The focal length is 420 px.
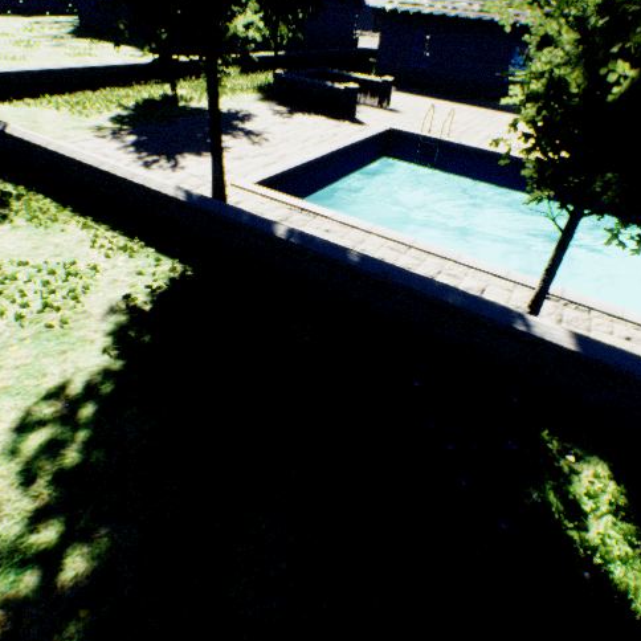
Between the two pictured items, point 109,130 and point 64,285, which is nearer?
point 64,285

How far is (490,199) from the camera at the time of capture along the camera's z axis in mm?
13649

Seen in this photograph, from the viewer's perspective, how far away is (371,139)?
1335 centimetres

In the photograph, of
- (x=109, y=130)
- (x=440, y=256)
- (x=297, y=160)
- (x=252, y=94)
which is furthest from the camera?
(x=252, y=94)

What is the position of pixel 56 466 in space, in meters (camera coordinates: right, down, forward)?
(-2.25, 1.22, 3.81)

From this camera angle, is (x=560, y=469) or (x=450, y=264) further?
(x=450, y=264)

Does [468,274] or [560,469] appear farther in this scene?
[468,274]

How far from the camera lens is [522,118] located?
4.36 metres

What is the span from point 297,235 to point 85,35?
33.6 meters

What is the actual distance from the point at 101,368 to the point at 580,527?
4.82m

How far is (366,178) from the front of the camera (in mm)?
14189

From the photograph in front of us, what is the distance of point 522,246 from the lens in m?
12.5

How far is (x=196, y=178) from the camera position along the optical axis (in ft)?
30.0

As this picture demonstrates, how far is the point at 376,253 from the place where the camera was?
281 inches

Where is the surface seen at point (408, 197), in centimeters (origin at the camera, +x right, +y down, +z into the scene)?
(327, -459, 1517)

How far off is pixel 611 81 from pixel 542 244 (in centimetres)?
1065

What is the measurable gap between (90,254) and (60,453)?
11.6 ft

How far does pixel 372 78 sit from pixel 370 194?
18.8 feet

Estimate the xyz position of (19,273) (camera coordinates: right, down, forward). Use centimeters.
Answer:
(-416, -69, 591)

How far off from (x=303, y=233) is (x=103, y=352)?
282cm

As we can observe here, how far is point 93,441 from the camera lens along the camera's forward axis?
4.02m

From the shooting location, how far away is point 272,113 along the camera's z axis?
14.5 m

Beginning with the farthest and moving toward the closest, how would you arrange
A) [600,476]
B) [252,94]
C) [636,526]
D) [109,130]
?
[252,94], [109,130], [600,476], [636,526]
